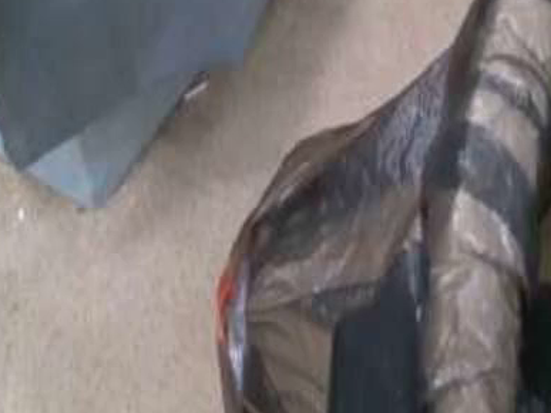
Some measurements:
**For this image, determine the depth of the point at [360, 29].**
Its depth is about 63 cm.

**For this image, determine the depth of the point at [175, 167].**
Its depth is about 55 cm.

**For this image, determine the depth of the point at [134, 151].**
Its depth is about 54 cm.

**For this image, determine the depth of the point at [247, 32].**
Its depth is about 43 cm.

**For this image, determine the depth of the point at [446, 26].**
Its depth is about 64 cm.

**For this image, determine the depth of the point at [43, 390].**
Its depth is about 45 cm.

